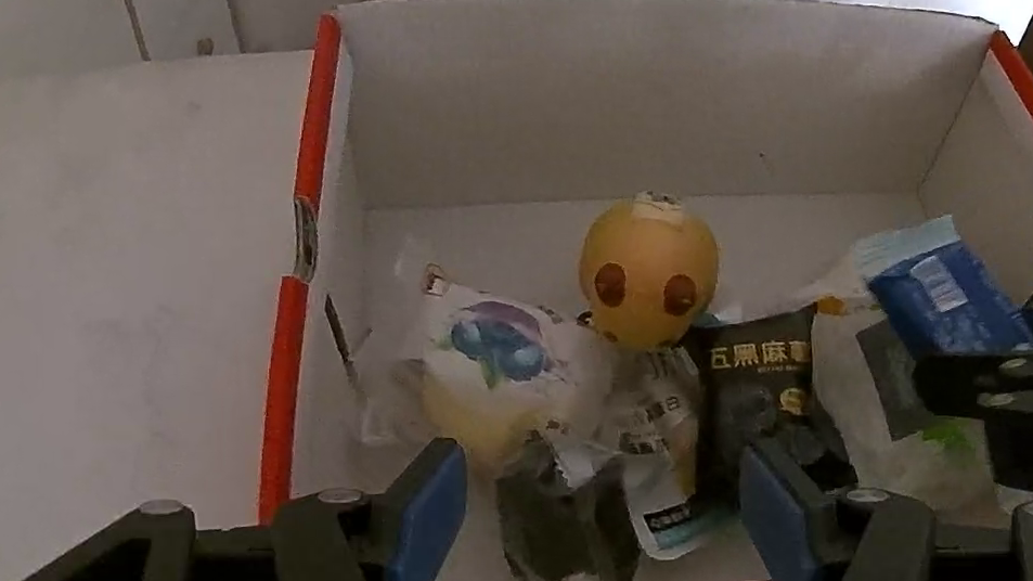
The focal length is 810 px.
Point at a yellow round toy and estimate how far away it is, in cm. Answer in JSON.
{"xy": [650, 276], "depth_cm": 25.1}
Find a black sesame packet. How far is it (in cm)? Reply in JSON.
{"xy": [759, 398], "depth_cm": 25.9}
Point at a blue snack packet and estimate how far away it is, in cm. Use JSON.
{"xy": [938, 298], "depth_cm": 23.3}
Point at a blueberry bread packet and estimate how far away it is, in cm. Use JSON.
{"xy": [493, 365], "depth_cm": 25.9}
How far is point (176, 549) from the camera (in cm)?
8.0
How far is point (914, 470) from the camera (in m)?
0.259
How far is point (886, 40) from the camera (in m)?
0.312
